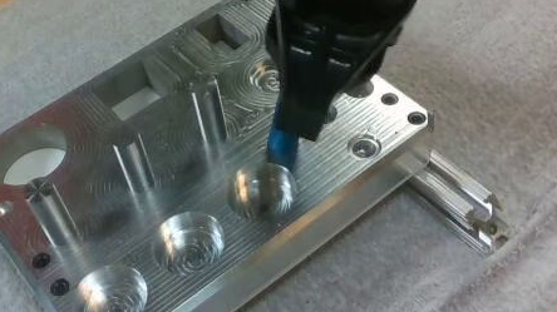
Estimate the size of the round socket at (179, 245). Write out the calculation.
True span ≈ 4.0 cm
Opposite edges: (154, 258), (221, 225)
Span in the image = √((221 − 154)² + (258 − 225)²) = 75 px
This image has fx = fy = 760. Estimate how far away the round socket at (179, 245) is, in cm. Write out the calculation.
Distance from the camera = focal length × true span ÷ span in the image = 760 × 4.0 ÷ 75 = 40.5 cm
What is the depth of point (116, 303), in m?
0.395
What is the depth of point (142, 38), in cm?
60.4
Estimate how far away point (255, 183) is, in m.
0.431
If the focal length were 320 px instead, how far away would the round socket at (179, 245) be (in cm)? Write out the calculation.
Distance from the camera = focal length × true span ÷ span in the image = 320 × 4.0 ÷ 75 = 17.1 cm
